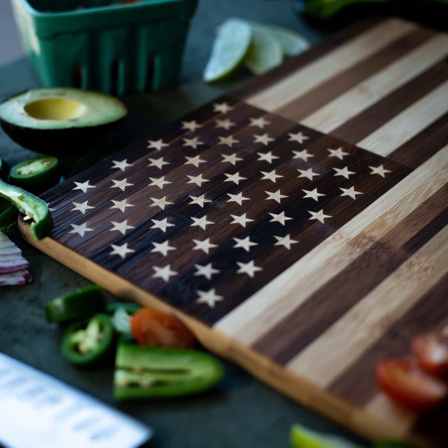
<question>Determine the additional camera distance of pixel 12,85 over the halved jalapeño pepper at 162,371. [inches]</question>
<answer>It's 9.2 inches deeper.</answer>
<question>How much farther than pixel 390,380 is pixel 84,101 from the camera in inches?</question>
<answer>My estimate is 6.3 inches.</answer>
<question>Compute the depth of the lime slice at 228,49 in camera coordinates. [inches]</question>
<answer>Approximately 27.8 inches.</answer>
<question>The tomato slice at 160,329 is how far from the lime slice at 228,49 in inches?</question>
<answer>Somewhere around 12.3 inches.</answer>
